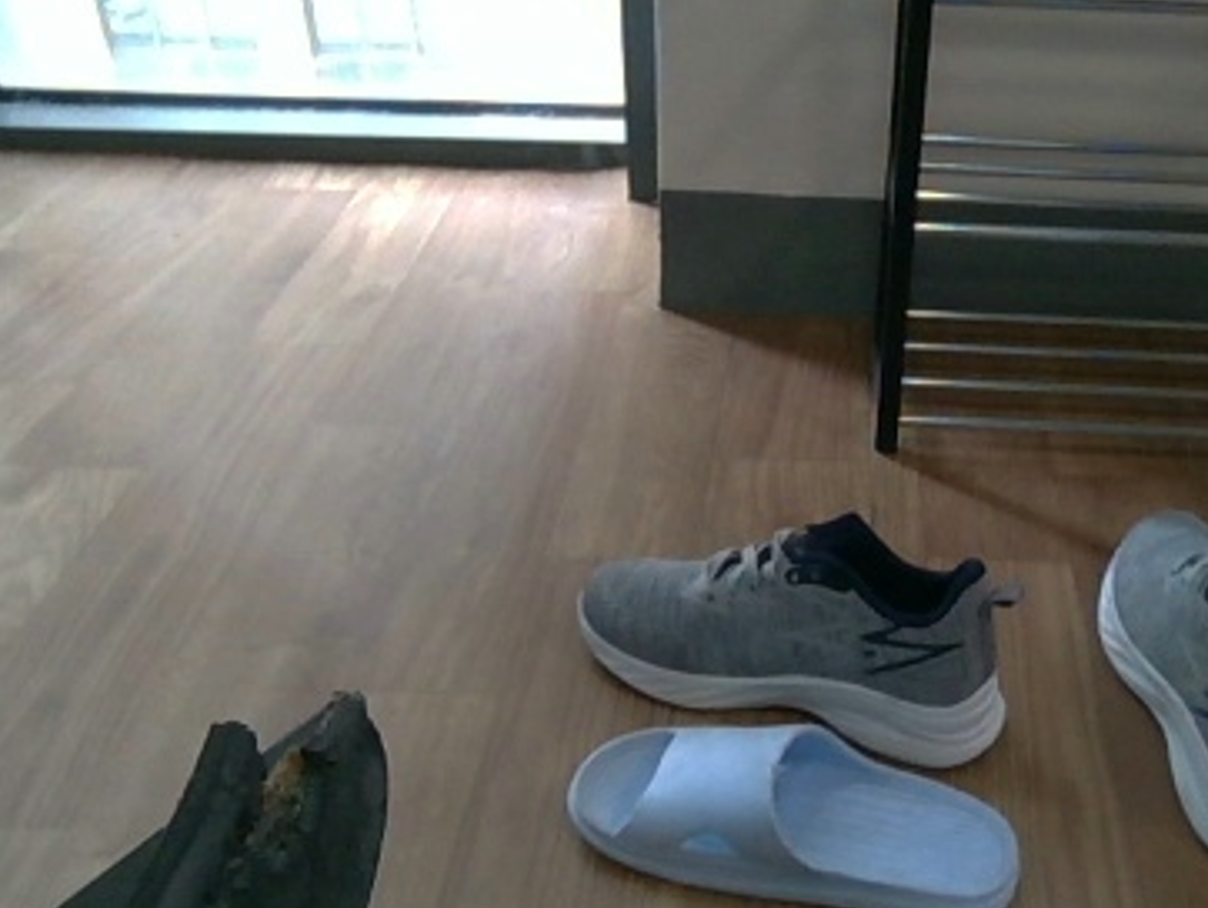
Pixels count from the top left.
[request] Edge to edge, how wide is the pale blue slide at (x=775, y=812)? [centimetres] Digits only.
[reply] 9.0
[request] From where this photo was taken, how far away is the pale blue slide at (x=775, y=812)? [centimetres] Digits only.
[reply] 69.1
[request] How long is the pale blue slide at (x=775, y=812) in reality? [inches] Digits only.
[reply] 9.5
